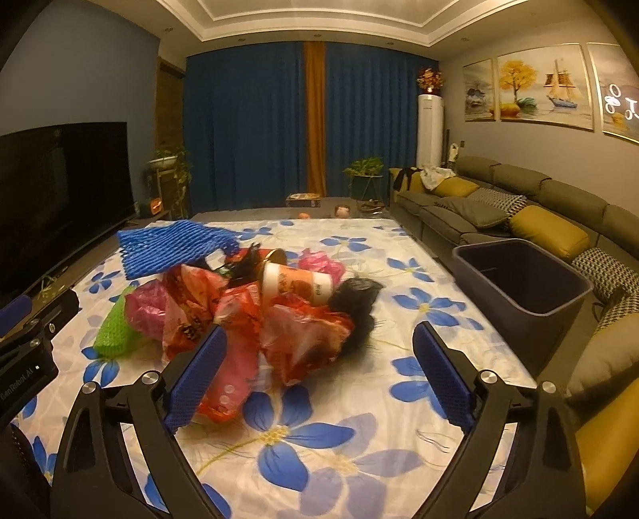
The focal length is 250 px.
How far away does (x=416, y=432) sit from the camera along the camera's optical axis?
162 millimetres

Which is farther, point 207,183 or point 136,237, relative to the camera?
point 207,183

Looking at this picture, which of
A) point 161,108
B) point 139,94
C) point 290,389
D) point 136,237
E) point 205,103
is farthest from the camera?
point 205,103

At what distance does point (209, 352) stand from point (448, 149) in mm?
3729

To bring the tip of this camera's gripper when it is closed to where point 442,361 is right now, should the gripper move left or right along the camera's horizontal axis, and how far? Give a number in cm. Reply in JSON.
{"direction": "right", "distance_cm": 4.6}

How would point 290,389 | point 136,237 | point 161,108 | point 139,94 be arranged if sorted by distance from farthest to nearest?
1. point 161,108
2. point 139,94
3. point 136,237
4. point 290,389

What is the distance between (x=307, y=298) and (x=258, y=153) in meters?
3.232

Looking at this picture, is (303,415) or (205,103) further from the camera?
(205,103)

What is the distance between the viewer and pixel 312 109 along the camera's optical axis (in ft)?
9.265

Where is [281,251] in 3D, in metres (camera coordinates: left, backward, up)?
(0.057, -0.383, 0.015)

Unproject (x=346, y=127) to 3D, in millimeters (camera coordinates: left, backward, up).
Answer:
(-378, -2982, 1801)

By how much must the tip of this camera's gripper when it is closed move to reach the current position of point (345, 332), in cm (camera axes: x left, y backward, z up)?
(-2.3, -8.0, -2.6)

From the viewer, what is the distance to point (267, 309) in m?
0.203

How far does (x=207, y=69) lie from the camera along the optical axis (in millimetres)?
2383

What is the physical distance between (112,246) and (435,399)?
1.809 meters

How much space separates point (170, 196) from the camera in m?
2.051

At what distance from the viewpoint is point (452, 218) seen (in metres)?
1.652

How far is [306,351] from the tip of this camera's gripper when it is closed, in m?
0.078

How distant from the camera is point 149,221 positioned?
1650 mm

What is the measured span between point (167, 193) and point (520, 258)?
102.14 inches

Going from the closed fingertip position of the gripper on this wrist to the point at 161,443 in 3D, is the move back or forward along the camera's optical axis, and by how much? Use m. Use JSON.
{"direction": "back", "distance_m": 0.090}

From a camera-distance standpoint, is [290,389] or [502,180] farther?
[502,180]

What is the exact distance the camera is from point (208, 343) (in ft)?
0.302

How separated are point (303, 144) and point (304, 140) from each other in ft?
0.173

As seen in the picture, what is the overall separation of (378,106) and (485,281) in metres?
3.390

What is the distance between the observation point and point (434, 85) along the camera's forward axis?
243.9 centimetres

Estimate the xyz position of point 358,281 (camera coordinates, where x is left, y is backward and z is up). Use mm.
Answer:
(-40, -240, -20)
